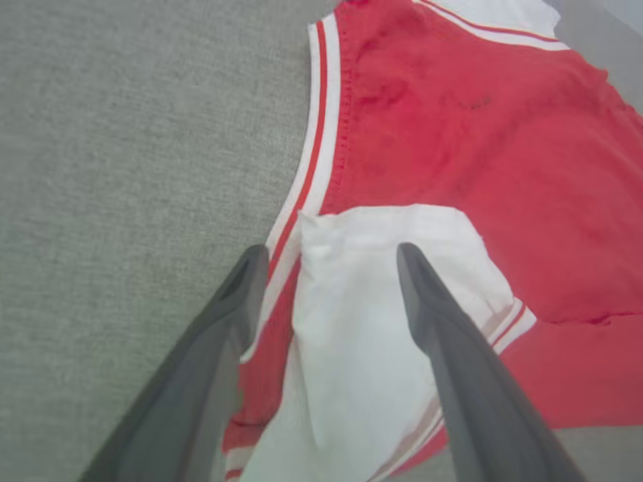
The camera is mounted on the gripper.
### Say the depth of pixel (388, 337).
13 cm

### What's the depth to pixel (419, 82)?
18 cm

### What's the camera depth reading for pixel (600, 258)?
20 cm

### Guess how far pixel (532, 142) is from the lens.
20 cm

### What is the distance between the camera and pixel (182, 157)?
14 cm

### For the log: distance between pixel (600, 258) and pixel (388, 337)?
17 cm

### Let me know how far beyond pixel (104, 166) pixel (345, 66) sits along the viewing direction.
3 cm

